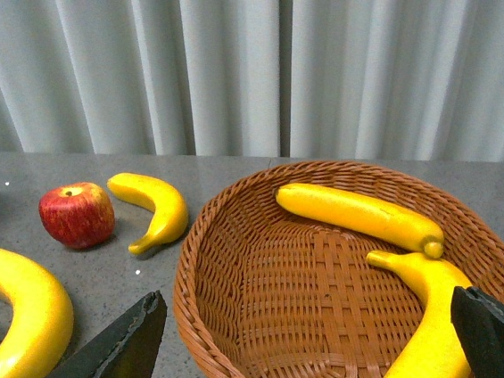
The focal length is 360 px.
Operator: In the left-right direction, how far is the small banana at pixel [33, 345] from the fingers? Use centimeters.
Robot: 17 centimeters to the left, more or less.
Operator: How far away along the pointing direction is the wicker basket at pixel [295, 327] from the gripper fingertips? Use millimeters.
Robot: It's 125 millimeters.
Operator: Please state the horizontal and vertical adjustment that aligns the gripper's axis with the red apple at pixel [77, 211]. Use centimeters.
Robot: Aligning the claw with the red apple at pixel [77, 211] in gripper coordinates takes 21 centimeters to the left and 11 centimeters down.
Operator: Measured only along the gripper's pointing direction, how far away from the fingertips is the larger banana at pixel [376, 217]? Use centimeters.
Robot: 24 centimeters in the pointing direction.
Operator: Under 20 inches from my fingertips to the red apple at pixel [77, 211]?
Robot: Yes.
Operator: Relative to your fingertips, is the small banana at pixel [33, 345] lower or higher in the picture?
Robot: The small banana at pixel [33, 345] is lower in the picture.
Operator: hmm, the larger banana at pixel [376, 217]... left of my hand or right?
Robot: Easy: right.
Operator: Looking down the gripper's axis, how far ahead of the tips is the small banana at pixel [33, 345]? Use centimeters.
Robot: Around 9 centimeters to go.
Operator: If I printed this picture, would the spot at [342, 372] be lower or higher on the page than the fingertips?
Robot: In the picture, the spot at [342, 372] appears lower than the fingertips.
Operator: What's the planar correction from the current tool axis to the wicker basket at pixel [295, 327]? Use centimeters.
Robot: Move the gripper 1 centimeter to the right and 15 centimeters down.
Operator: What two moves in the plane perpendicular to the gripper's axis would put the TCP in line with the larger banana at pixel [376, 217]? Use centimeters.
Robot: To line the gripper up with the larger banana at pixel [376, 217] in its own frame, it should move 10 centimeters to the right and 11 centimeters down.
